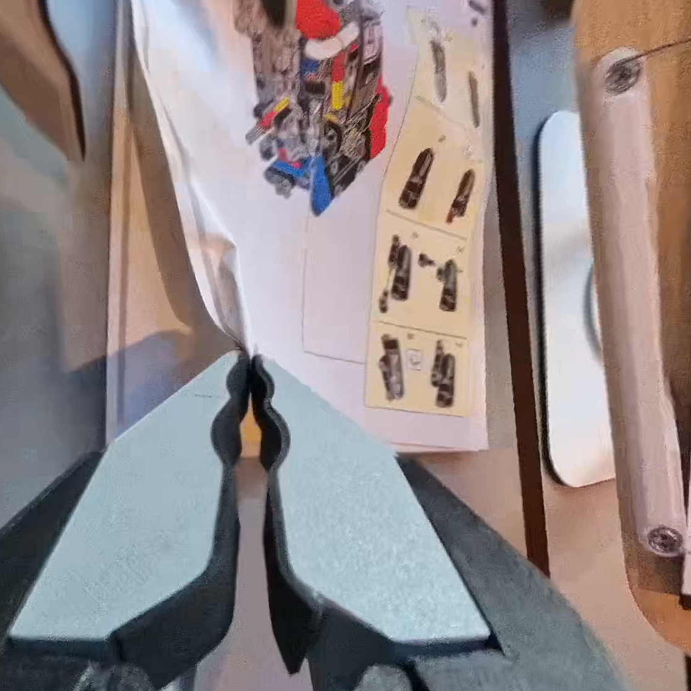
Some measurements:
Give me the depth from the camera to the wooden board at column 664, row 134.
0.246 metres.
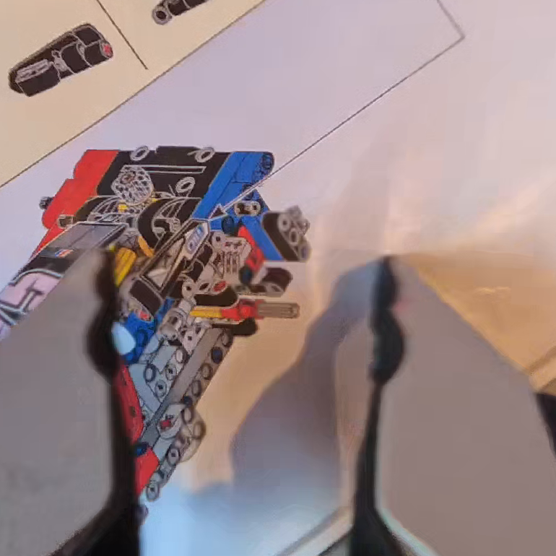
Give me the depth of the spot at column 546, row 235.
0.158 metres.
